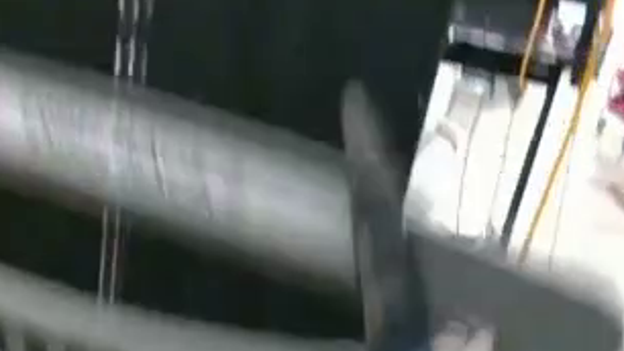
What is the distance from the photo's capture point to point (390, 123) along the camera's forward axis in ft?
4.04

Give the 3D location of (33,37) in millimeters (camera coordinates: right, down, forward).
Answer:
(-459, -224, 1175)

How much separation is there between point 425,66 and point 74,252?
74.3cm

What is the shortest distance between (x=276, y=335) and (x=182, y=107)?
50.6 centimetres

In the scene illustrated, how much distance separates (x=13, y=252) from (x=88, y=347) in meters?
1.32

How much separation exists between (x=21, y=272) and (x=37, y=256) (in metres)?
0.06

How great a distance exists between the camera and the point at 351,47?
1179 mm

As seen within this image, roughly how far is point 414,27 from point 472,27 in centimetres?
120.6

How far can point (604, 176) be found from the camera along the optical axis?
4.62 metres

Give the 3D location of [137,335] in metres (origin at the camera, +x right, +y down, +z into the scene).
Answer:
(-0.034, 0.032, 0.132)

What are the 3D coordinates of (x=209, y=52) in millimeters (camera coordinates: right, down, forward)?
(-168, -202, 1152)

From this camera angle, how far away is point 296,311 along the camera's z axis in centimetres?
134.4

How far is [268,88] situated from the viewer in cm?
118.3

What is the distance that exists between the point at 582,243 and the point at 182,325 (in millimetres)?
2658

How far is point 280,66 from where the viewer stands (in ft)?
3.85

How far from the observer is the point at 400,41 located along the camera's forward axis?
3.887ft

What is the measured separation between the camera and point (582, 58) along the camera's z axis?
2291 mm

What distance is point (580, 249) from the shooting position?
3.27 meters
